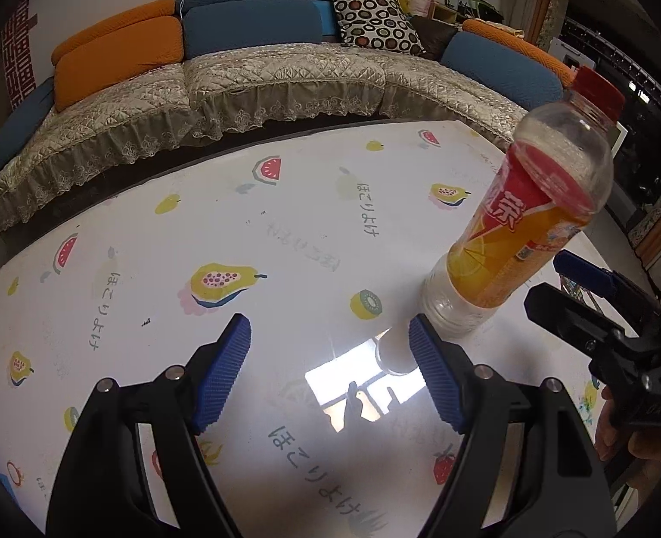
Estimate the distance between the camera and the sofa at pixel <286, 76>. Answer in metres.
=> around 0.706 metres
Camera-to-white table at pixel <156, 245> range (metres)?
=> around 0.223 metres
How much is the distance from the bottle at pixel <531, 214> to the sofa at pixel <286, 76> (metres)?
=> around 0.891 metres
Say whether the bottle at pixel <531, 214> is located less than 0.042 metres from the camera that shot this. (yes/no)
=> no
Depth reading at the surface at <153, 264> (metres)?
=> around 0.211 metres
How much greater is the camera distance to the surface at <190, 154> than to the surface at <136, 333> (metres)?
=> around 0.568 metres
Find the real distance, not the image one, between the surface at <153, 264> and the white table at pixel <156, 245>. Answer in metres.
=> around 0.023 metres
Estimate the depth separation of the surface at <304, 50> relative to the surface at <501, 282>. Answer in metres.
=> around 0.705 metres
